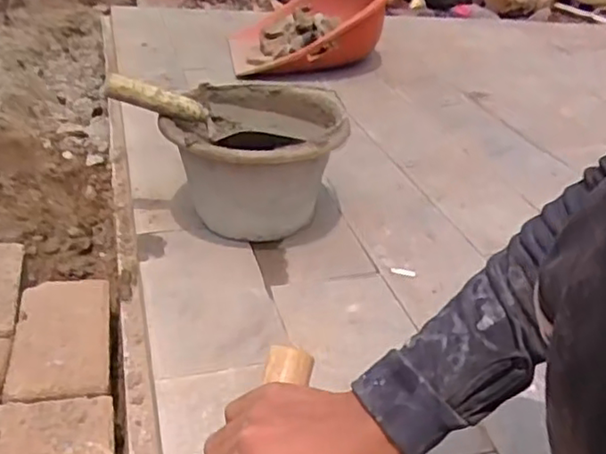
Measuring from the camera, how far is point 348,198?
1.019 meters

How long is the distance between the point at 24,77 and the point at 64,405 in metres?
1.309

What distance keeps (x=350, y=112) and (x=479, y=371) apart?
95.5cm

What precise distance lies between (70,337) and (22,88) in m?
1.102

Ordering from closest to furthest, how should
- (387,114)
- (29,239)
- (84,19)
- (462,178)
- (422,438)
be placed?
(422,438) → (29,239) → (462,178) → (387,114) → (84,19)

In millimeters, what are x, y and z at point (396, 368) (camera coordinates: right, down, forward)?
(57, 86, 399)

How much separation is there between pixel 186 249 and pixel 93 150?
0.565 m

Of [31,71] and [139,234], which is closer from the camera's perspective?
[139,234]

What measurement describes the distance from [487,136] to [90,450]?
0.966 meters

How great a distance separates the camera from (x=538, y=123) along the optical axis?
1305mm

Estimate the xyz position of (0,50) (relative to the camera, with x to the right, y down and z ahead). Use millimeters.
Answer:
(-862, -504, 1847)

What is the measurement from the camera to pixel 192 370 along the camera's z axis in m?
0.688

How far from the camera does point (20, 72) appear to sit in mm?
1728

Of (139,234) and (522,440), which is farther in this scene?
(139,234)

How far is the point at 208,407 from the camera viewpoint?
642 millimetres

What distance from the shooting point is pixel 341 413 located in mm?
395

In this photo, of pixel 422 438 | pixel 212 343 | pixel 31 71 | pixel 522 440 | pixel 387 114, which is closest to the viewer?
pixel 422 438

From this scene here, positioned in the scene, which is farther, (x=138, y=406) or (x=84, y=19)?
(x=84, y=19)

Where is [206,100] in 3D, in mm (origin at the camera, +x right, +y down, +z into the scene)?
(-140, -184, 947)

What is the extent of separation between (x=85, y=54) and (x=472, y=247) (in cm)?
141.0

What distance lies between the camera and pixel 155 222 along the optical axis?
3.061 feet

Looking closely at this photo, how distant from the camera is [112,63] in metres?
1.770

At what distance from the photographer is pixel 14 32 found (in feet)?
6.540
